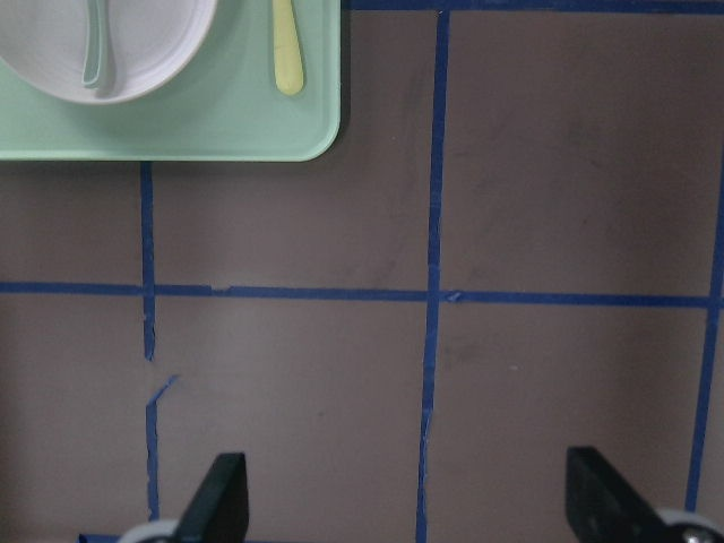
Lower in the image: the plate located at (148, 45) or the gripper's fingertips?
The gripper's fingertips are lower in the image.
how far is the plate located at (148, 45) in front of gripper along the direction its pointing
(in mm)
276 mm from the fingertips.
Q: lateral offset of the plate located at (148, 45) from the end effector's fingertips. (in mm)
Roughly 185 mm to the left.
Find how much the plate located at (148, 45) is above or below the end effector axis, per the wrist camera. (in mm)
About 210 mm up.
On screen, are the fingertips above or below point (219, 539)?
The fingertips appear above point (219, 539) in the picture.
